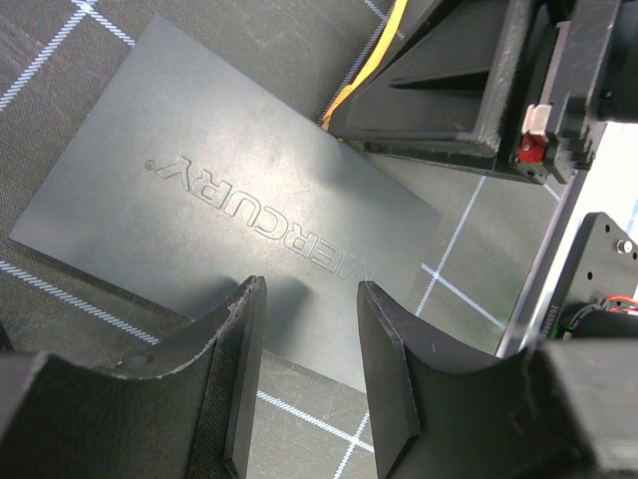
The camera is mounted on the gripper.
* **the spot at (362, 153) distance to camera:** 21 centimetres
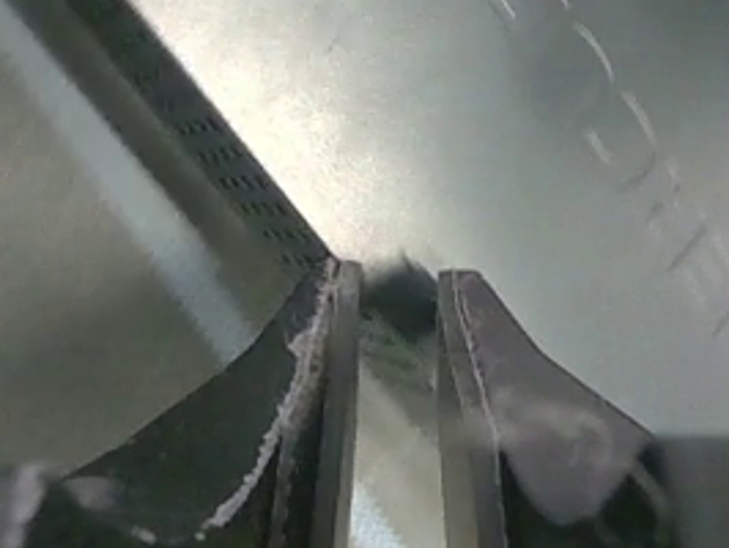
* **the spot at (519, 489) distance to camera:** 7 centimetres
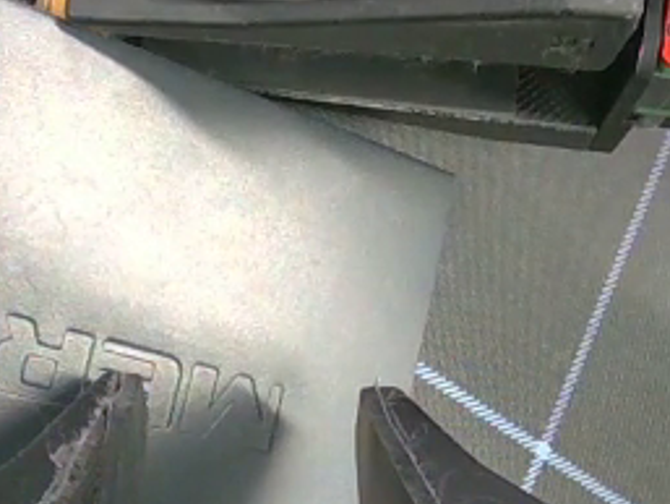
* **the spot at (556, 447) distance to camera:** 23 centimetres
